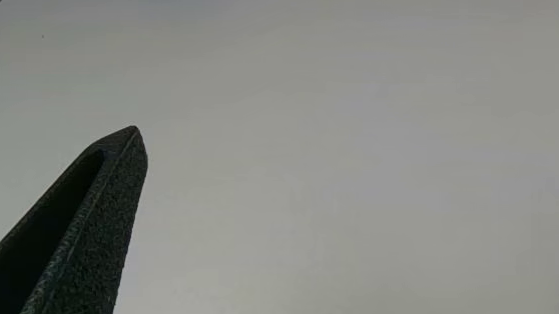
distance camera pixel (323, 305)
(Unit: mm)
approx. 255 millimeters

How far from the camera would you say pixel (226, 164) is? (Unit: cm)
approx. 33.0 centimeters

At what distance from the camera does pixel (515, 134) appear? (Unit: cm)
approx. 31.9 centimeters

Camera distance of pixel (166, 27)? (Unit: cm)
approx. 44.9 centimeters

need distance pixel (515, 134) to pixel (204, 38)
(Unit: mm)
approx. 212 millimeters

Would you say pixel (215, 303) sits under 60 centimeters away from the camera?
yes

